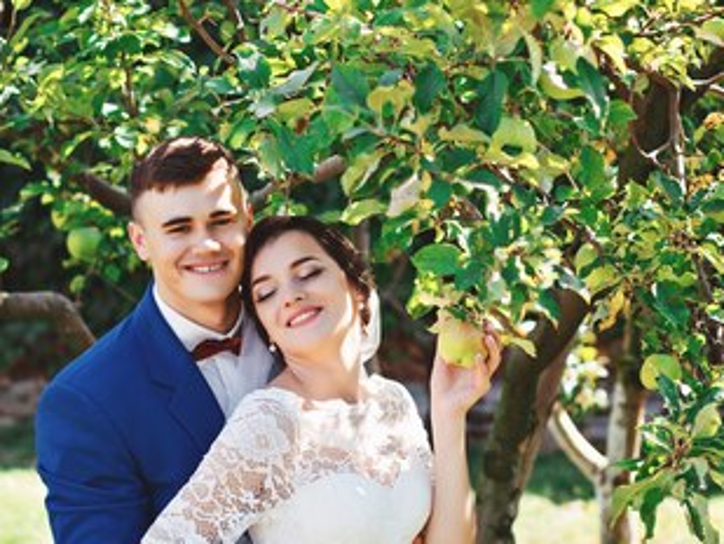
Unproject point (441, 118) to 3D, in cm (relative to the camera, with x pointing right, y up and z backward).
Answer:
(12, 23, -206)

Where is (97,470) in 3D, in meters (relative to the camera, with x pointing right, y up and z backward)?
(-0.48, -0.36, -2.47)

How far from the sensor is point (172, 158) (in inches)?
102

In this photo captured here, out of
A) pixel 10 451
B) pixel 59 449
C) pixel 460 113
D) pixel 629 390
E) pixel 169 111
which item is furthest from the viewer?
pixel 10 451

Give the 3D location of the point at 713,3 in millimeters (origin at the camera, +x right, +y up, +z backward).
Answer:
(734, 561, -2967)

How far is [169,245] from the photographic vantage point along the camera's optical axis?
2.59 meters

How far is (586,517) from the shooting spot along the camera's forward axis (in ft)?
20.6

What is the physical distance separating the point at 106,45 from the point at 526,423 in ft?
4.71

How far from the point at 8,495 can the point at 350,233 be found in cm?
314

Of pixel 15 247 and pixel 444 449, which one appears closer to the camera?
pixel 444 449

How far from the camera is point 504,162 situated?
2040 mm

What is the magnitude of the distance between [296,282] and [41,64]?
1.12m

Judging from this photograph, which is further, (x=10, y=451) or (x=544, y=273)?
(x=10, y=451)

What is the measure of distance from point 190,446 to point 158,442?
61mm

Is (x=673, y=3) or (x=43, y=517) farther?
(x=43, y=517)

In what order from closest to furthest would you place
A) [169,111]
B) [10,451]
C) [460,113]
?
[460,113] → [169,111] → [10,451]

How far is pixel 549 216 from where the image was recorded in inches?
86.4

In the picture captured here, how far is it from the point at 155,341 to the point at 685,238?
3.22ft

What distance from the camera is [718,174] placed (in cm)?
283

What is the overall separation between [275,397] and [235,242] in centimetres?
36

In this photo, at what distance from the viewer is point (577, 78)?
186 cm

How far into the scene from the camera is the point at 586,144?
7.72 ft

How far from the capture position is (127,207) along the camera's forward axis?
3457mm
